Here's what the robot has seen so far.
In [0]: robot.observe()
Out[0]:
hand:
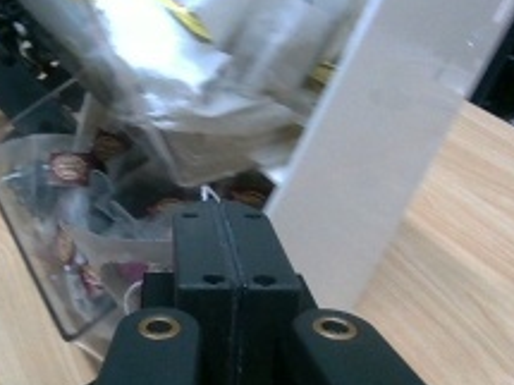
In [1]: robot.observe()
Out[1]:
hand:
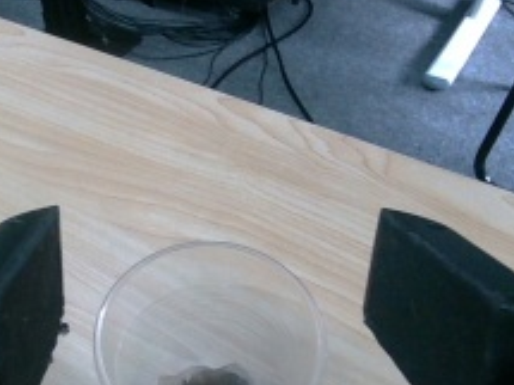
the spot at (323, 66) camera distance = 59.5 in
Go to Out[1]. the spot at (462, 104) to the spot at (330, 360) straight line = 51.0 in
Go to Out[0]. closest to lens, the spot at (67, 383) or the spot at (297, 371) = the spot at (297, 371)
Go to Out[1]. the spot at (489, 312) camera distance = 2.9 in
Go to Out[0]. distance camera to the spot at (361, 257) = 10.5 in
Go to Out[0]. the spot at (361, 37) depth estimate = 6.3 in
